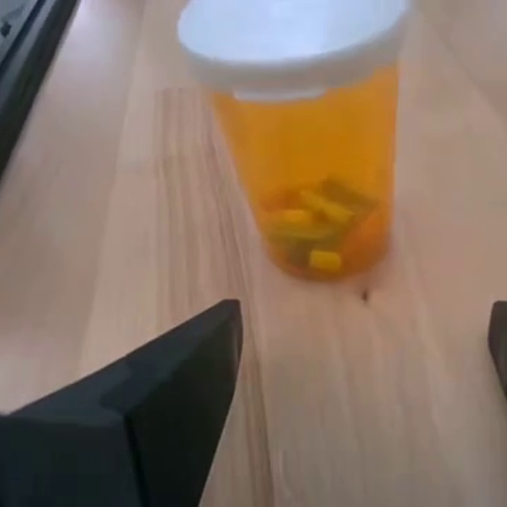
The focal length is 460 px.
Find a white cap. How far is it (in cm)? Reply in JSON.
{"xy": [265, 44], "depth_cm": 8.1}
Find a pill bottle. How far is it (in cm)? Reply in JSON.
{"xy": [291, 55], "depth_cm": 7.8}
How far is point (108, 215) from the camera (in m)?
0.150
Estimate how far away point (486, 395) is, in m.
0.099
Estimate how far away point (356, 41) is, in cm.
7.9
